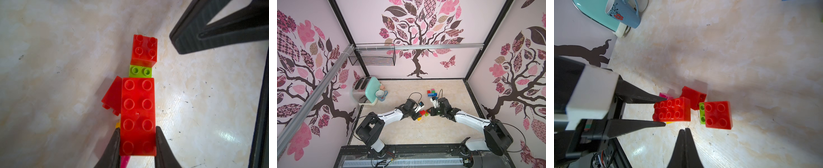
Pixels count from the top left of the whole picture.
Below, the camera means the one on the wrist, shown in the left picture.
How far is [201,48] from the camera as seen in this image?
6.6cm

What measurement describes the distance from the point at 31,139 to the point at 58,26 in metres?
0.169

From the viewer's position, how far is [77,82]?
15.1 cm

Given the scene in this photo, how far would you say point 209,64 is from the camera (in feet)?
0.656

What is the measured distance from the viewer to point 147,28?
0.640 feet

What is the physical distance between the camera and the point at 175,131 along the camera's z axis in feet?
0.520

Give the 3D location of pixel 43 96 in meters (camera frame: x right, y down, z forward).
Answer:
(-0.136, 0.022, 0.140)

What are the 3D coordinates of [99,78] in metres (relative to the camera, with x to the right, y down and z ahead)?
(-0.060, -0.004, 0.158)

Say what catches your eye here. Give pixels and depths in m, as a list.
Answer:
- long red lego brick (137,110): 0.085 m
- square red brick (144,49): 0.117 m

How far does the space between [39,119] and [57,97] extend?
3.4cm

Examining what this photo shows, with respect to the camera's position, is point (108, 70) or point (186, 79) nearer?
point (108, 70)

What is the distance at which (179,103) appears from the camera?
17.1cm

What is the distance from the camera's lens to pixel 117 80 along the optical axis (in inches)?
5.11

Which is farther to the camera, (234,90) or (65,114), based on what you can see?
(234,90)

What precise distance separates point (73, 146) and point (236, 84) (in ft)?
1.046

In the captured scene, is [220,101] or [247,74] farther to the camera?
[247,74]

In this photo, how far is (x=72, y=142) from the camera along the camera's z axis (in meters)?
0.133

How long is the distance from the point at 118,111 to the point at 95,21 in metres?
0.165
